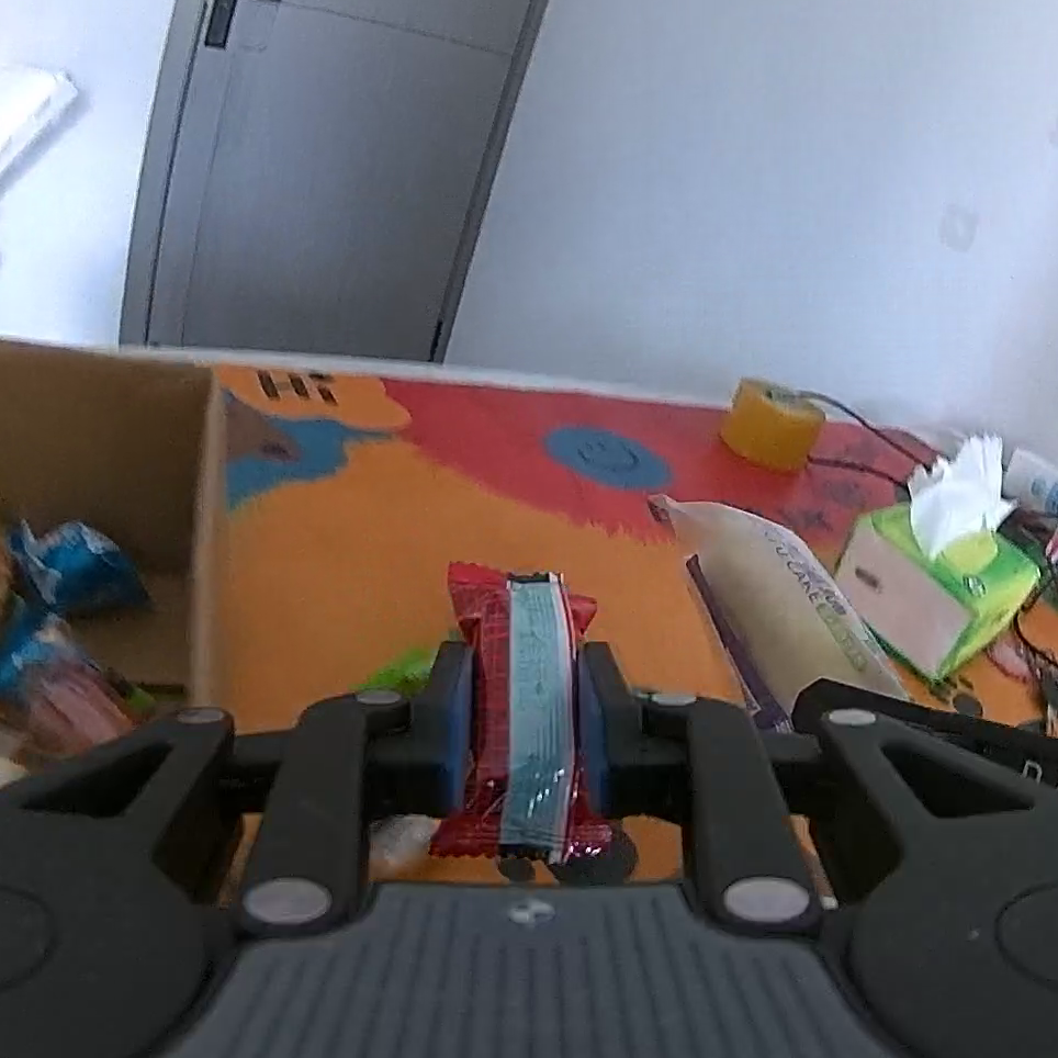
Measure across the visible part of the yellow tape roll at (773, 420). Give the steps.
True size ≈ 8.0 cm
Opposite edges: (727, 412), (816, 442)
Size in pixels = √((816 − 727)² + (442 − 412)²) = 94 px
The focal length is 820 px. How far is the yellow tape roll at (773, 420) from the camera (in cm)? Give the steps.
Distance from the camera = focal length × true size ÷ size in pixels = 820 × 8.0 ÷ 94 = 69.8 cm
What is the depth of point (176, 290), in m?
1.85
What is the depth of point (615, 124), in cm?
158.8
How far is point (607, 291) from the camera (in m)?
1.61
